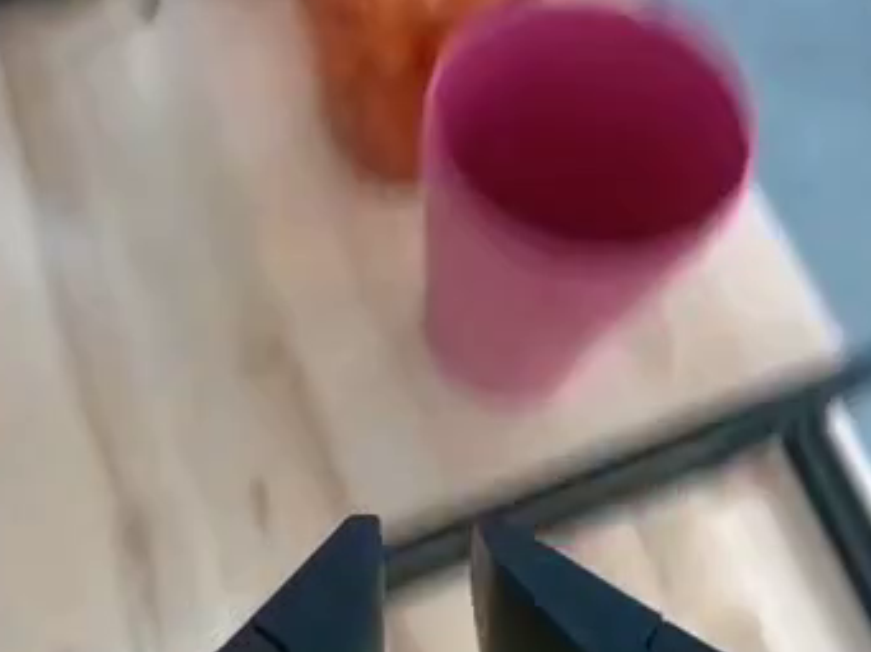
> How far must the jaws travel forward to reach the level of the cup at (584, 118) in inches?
5.7 in.
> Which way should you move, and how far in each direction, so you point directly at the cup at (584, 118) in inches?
Right 1.9 in and up 2.0 in.
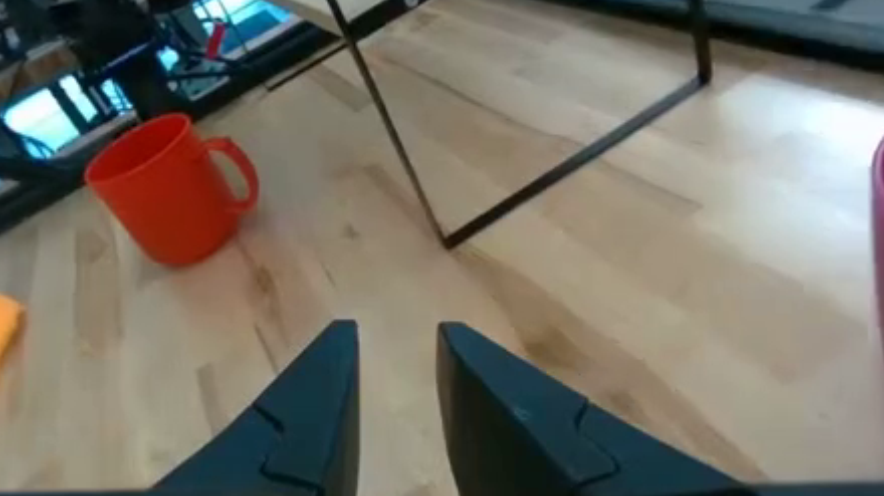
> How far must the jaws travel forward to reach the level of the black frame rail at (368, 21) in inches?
9.2 in.
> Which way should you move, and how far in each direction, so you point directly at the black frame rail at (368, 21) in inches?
Left 0.1 in and up 1.7 in.
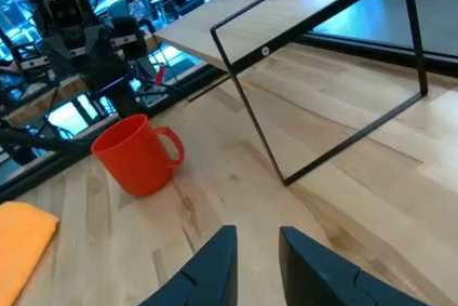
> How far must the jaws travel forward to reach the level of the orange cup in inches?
13.5 in.
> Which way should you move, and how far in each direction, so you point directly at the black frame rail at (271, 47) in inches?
Right 0.9 in and up 2.2 in.
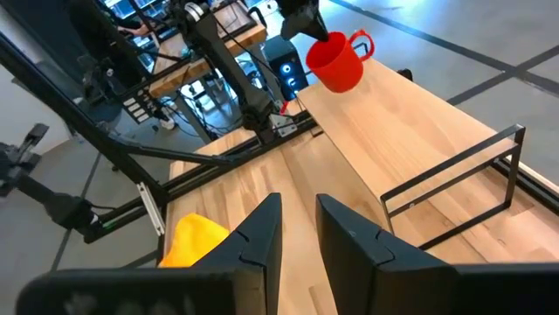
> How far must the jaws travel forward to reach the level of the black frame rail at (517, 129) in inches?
10.1 in.
